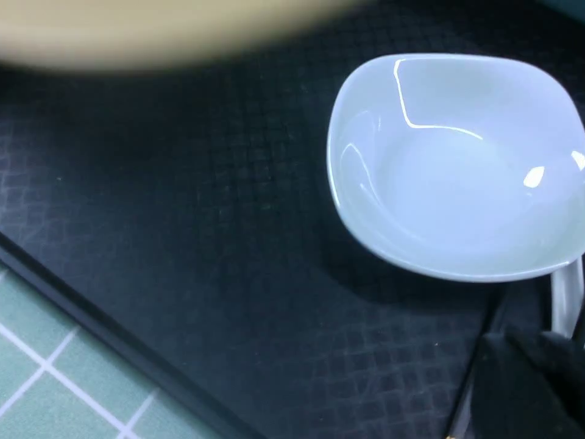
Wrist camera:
Input: In this photo, does the spoon handle located at (565, 293) lie less than 12 cm from the point the shot was taken from? Yes or no?
Output: no
Input: Give the depth of the spot at pixel (27, 259) relative to the camera.
Output: roughly 27.7 cm
Input: Looking at this photo, what's the depth of the spot at pixel (266, 281)?
Output: roughly 27.0 cm
